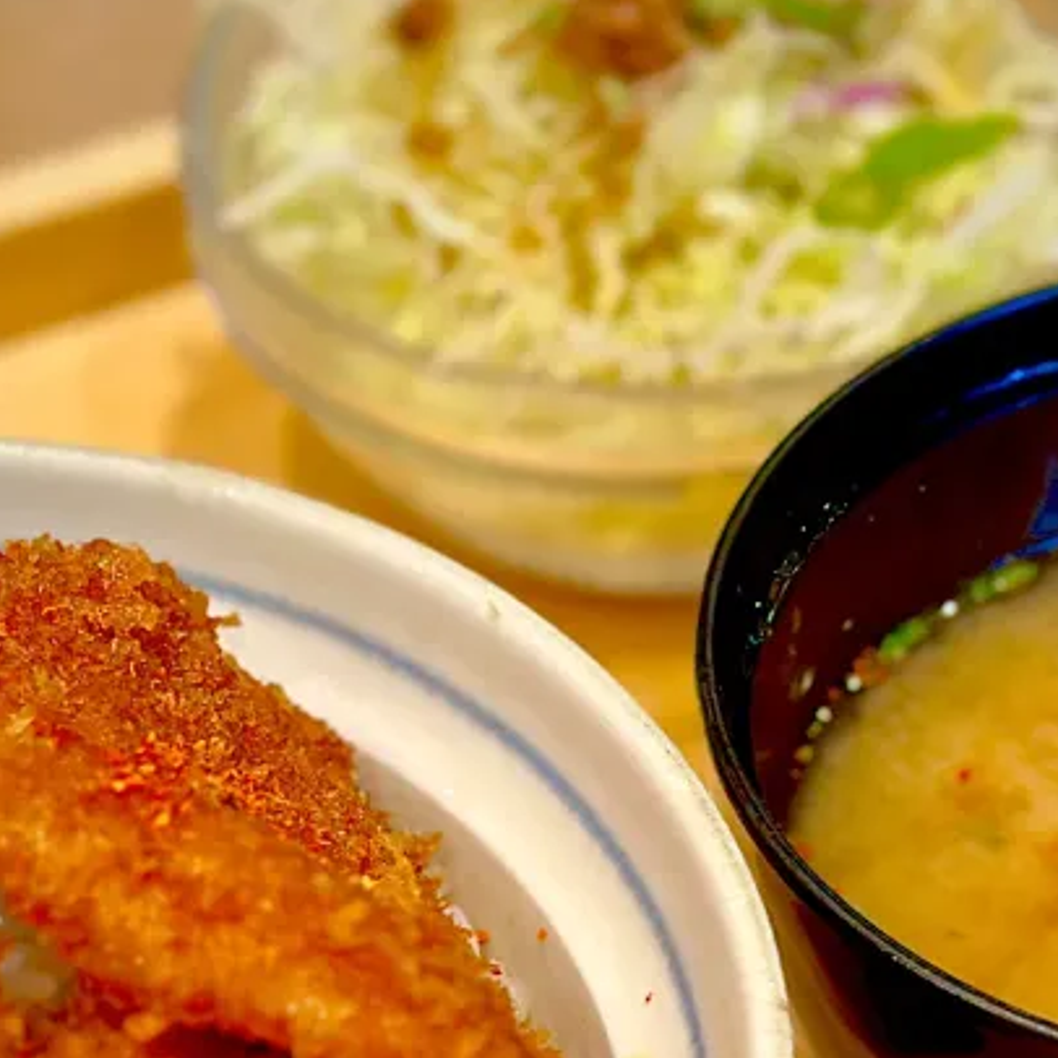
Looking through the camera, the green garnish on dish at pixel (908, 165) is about 0.410 metres away.
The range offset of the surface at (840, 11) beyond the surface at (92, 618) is 0.144 metres.
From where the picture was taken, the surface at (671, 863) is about 0.272 metres away.
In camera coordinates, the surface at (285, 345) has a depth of 0.385 metres.
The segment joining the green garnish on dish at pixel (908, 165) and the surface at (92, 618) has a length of 0.173 metres.
